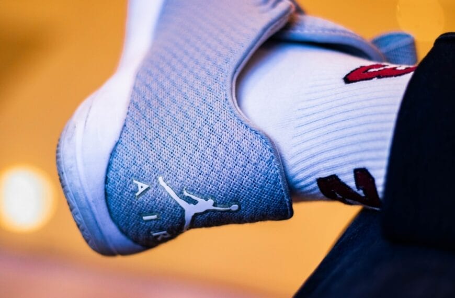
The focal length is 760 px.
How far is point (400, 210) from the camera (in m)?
0.363
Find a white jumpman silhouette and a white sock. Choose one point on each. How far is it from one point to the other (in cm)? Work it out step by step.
White jumpman silhouette: pixel (195, 206), depth ≈ 42.5 cm
White sock: pixel (321, 111), depth ≈ 42.0 cm
Gap in the image plane ≈ 8.7 cm
Depth gap = 42.5 − 42.0 = 0.5 cm
Total distance = √(gap in the image plane² + depth gap²) = √(8.7² + 0.5²) = 8.7 cm
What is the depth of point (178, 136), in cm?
42.3
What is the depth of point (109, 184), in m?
0.437
